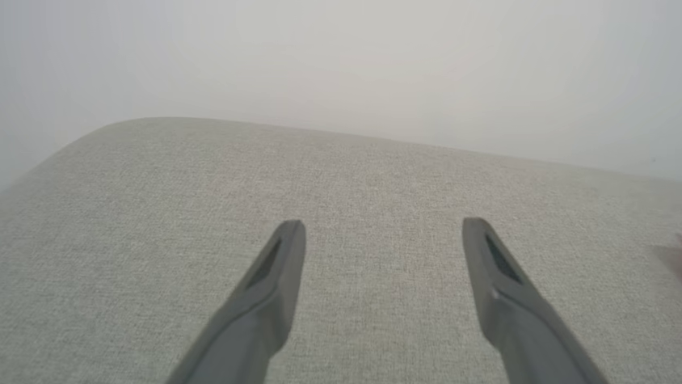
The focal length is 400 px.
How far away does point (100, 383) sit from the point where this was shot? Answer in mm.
It's roughly 217 mm from the lens.
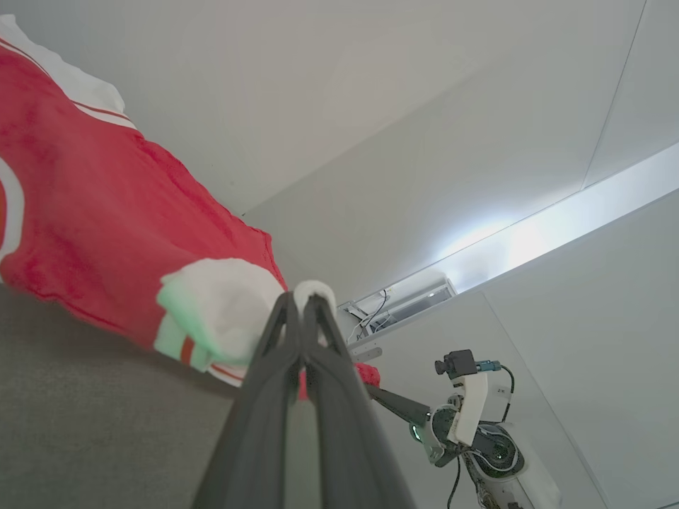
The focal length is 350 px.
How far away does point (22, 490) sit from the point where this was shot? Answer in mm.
It's roughly 136 mm from the lens.
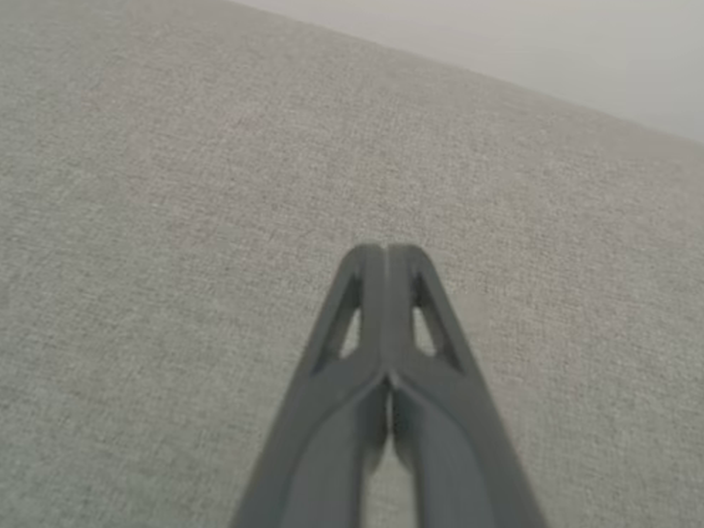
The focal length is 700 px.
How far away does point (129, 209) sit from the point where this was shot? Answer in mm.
It's roughly 285 mm from the lens.
